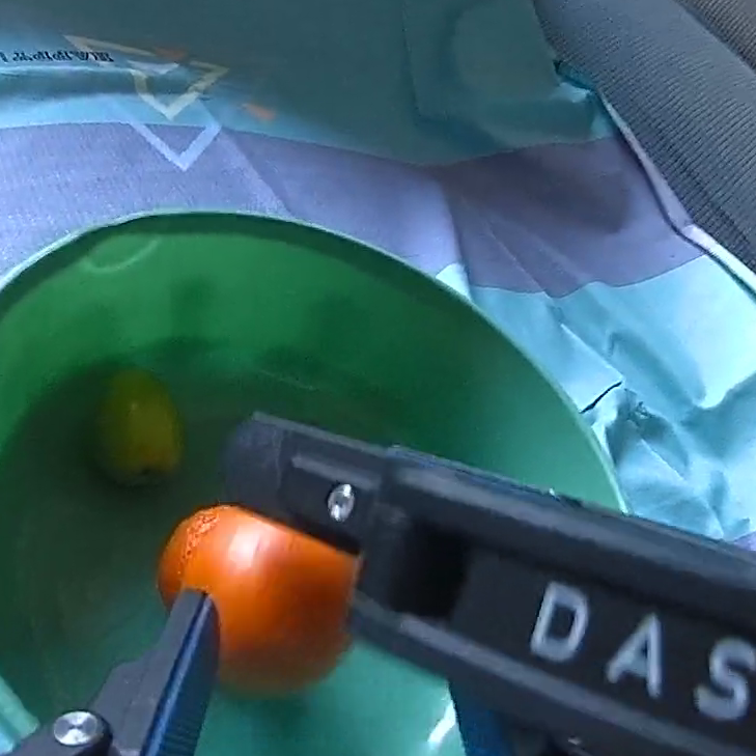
The yellow-green fruit @ (x=139, y=429) is approximately 0.029 m in width.
The green bowl @ (x=4, y=435) is at a depth of 0.172 m.
The grey sofa @ (x=698, y=30) and the yellow-green fruit @ (x=139, y=429) differ in depth, and the closer of them is the yellow-green fruit.
